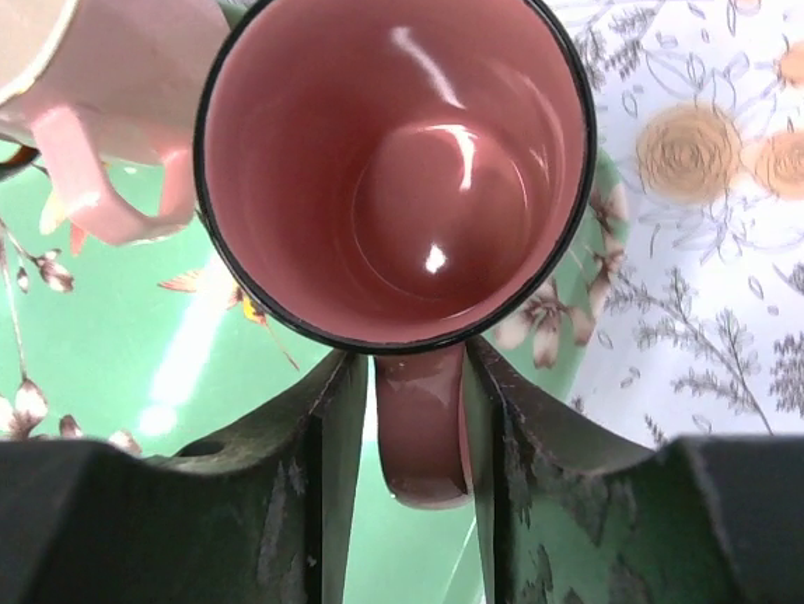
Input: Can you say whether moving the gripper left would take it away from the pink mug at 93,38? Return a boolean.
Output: false
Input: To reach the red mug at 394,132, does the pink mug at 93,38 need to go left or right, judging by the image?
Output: right
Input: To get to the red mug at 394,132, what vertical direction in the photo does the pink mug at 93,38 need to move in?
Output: down
